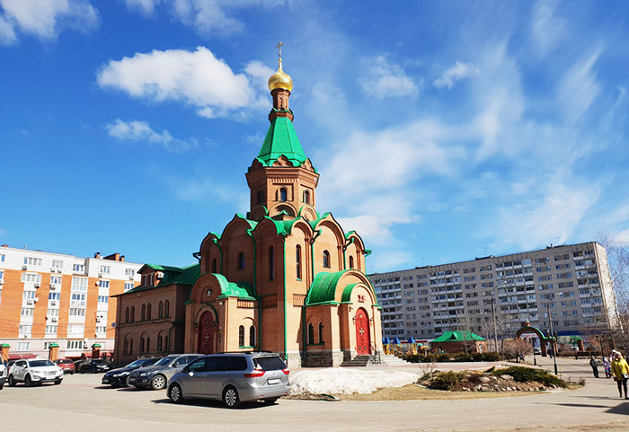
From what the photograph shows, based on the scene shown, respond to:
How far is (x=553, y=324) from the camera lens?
77.5m

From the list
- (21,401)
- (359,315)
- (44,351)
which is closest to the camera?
(21,401)

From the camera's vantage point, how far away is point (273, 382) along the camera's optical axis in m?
13.2

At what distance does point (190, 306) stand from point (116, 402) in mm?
18940

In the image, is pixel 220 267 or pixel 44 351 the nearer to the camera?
pixel 220 267

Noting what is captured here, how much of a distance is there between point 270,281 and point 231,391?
63.3 feet

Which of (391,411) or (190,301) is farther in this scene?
(190,301)

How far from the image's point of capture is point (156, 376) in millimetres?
18469

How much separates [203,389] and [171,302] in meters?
25.9

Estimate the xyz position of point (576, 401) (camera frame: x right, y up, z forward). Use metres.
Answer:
(7.67, -5.42, 13.99)

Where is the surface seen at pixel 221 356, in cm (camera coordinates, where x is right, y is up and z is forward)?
(-273, -411, 1402)

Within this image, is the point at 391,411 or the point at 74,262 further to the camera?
the point at 74,262

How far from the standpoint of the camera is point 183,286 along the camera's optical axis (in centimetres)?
3825

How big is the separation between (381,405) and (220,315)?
63.1 feet

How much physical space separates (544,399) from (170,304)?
99.2 feet

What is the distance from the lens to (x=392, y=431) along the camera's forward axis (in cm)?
921

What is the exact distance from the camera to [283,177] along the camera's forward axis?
3731 centimetres

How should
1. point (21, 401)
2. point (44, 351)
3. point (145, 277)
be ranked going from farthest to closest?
point (44, 351), point (145, 277), point (21, 401)

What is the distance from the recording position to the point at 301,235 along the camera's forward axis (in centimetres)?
3350

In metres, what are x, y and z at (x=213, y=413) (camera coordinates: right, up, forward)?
(-2.53, -4.95, 11.97)

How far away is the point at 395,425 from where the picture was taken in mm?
10000

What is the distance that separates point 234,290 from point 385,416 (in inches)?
846

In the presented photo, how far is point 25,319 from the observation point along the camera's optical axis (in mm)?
57375
